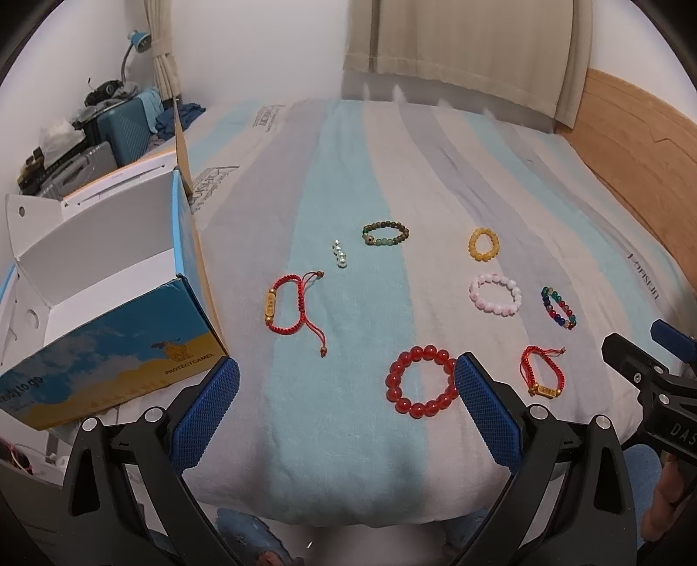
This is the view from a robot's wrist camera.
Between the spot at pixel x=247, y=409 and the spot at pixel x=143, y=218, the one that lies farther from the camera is the spot at pixel x=143, y=218.
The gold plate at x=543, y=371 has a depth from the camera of 23.3 cm.
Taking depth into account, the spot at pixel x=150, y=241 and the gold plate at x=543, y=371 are 54.6 cm apart.
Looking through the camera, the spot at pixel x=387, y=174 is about 53.5 cm away.
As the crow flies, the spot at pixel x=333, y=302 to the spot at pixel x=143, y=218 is 29.5 cm.
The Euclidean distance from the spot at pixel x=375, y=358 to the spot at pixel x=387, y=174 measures 42.4 cm.
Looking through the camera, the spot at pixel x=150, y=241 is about 31.7 cm away.
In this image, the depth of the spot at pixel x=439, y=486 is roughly 16.8 cm.
